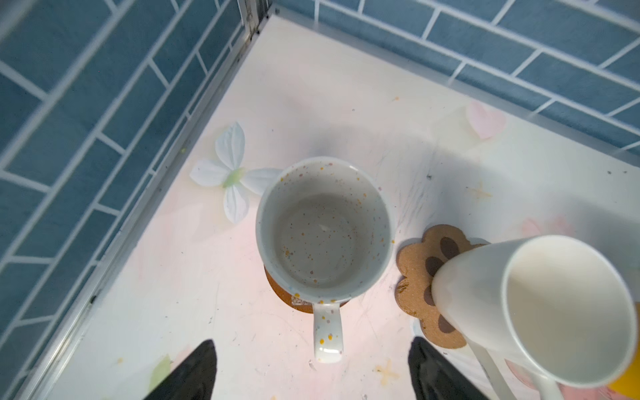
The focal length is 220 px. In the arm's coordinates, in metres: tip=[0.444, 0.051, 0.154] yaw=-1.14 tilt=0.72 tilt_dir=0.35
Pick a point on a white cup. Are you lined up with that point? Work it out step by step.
White cup: pixel (536, 300)
Going straight down, the gripper lands at: (308, 317)
Gap right in the image ≈ 0.182 m
Gap up in the image ≈ 0.005 m
Image right, in the arm's axes = (cos(yaw), sin(yaw)) = (cos(-1.14), sin(-1.14)) = (0.418, -0.909)
Image up, in the arm's axes = (-sin(yaw), cos(yaw)) = (0.909, 0.418)
Move = gap right × image right + gap up × image up = 0.182 × (0.418, -0.909) + 0.005 × (0.909, 0.418) = (0.081, -0.163) m
New position = tip + move = (0.444, 0.051) + (0.081, -0.163) = (0.525, -0.112) m
Length of the move = √(0.081² + (-0.163)²) = 0.182 m
Lined up (within 0.02 m)? 0.182 ≥ 0.02, so no
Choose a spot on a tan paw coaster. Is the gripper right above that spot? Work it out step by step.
Tan paw coaster: pixel (423, 257)
Going straight down, the gripper lands at: (308, 317)
Gap right in the image ≈ 0.129 m
Gap up in the image ≈ 0.040 m
Image right, in the arm's axes = (cos(yaw), sin(yaw)) = (cos(-1.14), sin(-1.14)) = (0.418, -0.909)
Image up, in the arm's axes = (-sin(yaw), cos(yaw)) = (0.909, 0.418)
Move = gap right × image right + gap up × image up = 0.129 × (0.418, -0.909) + 0.040 × (0.909, 0.418) = (0.090, -0.101) m
New position = tip + move = (0.444, 0.051) + (0.090, -0.101) = (0.534, -0.050) m
Length of the move = √(0.090² + (-0.101)²) = 0.135 m
Lined up (within 0.02 m)? 0.135 ≥ 0.02, so no
